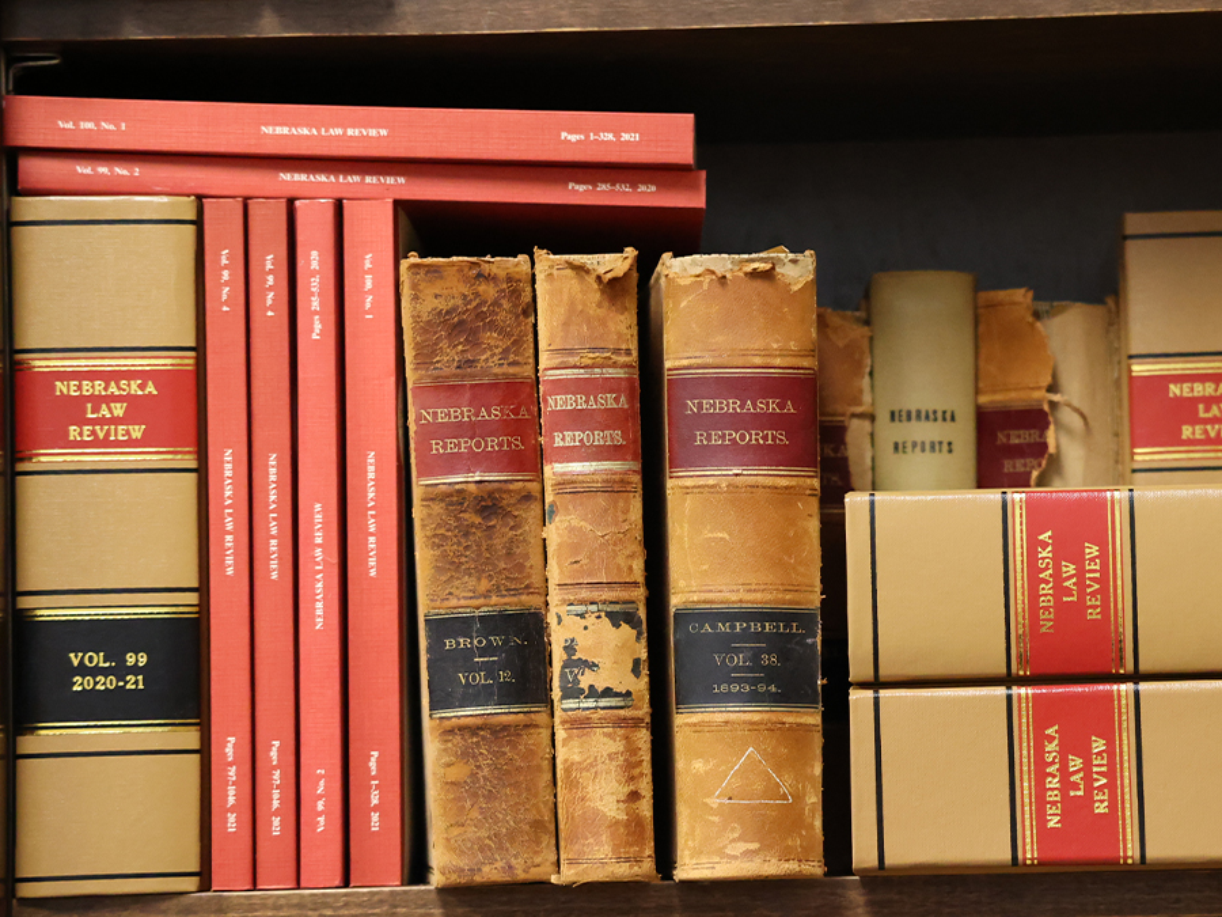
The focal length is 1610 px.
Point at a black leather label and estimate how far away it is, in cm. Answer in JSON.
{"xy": [107, 667], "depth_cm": 59.7}
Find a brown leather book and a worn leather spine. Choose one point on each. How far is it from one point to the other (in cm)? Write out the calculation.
Brown leather book: pixel (105, 545), depth ≈ 59.8 cm
Worn leather spine: pixel (594, 567), depth ≈ 59.6 cm
Offset in the image plane ≈ 18.2 cm
Depth offset = 59.8 - 59.6 = 0.2 cm
Distance = √(offset in the image plane² + depth offset²) = √(18.2² + 0.2²) = 18.2 cm
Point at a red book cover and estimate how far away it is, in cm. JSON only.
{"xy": [350, 131], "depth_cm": 61.9}
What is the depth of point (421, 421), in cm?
59.8
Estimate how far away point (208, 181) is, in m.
0.616
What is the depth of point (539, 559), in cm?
60.1
